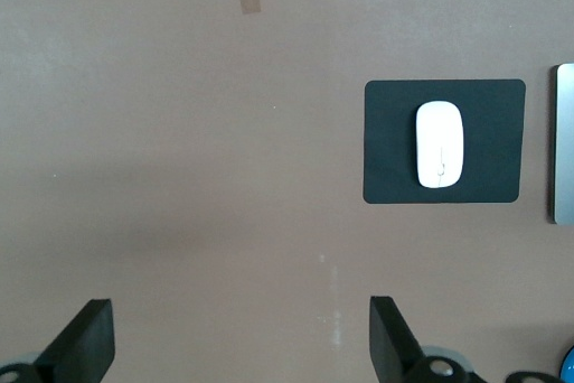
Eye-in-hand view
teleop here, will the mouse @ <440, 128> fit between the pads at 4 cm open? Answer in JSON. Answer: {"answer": false}
